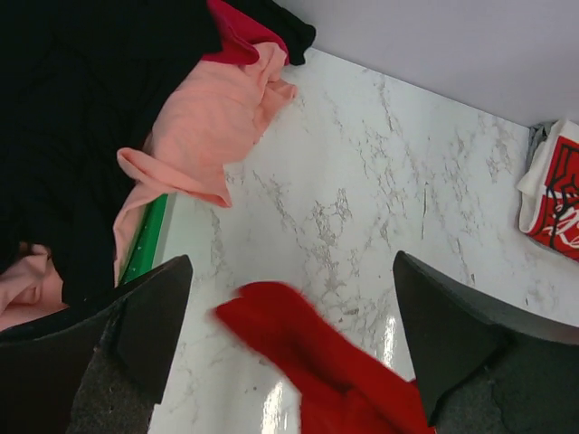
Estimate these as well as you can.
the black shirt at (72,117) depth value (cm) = 39
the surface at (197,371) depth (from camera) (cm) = 45
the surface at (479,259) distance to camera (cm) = 62
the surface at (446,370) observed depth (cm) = 10
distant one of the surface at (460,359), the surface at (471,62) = surface at (471,62)
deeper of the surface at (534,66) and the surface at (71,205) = surface at (534,66)
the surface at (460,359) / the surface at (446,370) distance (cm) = 1
